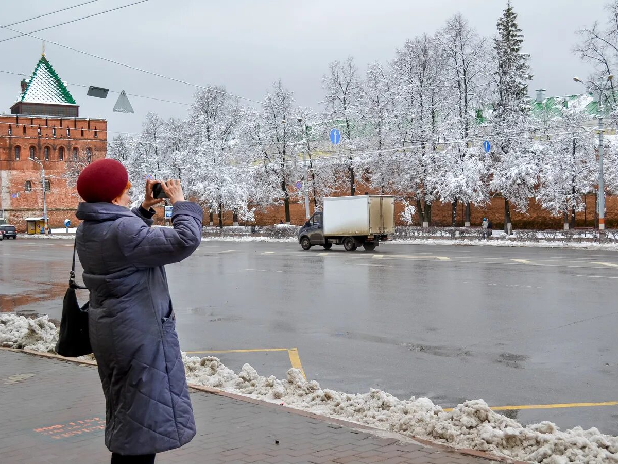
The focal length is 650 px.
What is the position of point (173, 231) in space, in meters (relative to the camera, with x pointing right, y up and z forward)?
(-0.69, 0.00, 3.32)

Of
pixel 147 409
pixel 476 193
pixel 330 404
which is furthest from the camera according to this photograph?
pixel 476 193

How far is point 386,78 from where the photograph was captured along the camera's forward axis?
4825 centimetres

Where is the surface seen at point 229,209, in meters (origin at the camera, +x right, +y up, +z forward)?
(-7.42, 2.14, 60.58)

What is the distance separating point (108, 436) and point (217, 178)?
56788 mm

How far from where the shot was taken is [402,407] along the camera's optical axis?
587cm

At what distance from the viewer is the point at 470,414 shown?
537 cm

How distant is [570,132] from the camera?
146 ft

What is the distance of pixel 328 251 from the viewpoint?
3268cm

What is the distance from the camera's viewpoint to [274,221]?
69.4 meters

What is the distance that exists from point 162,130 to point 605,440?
7168 centimetres

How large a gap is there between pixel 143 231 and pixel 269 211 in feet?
218

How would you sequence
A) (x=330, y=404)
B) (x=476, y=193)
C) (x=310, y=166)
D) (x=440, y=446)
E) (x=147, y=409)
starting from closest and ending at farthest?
(x=147, y=409), (x=440, y=446), (x=330, y=404), (x=476, y=193), (x=310, y=166)

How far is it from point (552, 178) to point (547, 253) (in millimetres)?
18934

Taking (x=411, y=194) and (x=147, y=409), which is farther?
(x=411, y=194)

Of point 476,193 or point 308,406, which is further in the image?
point 476,193

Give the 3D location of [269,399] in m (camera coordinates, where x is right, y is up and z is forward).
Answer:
(-0.40, -1.70, 6.59)

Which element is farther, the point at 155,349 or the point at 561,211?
the point at 561,211

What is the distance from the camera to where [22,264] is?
2827cm

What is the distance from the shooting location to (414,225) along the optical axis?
5551cm

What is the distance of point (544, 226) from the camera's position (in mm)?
53788

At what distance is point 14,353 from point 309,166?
4597 centimetres

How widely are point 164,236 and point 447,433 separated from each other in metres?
3.09
